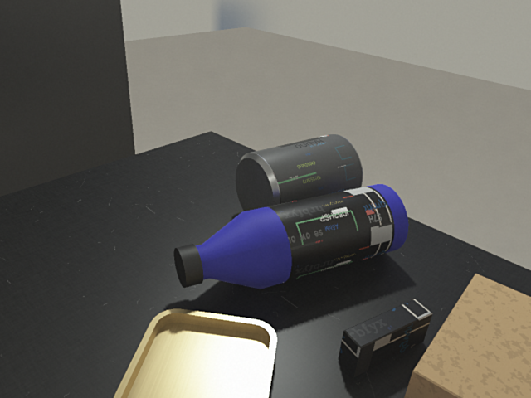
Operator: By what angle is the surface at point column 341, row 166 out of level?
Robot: 54 degrees.
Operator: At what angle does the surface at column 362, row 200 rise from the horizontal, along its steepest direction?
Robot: 14 degrees.
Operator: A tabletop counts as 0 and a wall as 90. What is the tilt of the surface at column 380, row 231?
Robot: 70 degrees.
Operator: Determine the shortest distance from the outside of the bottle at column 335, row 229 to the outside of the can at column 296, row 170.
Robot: 0.8 cm.
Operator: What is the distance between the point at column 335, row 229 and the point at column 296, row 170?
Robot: 7.9 cm.
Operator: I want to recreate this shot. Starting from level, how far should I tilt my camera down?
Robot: 30 degrees.
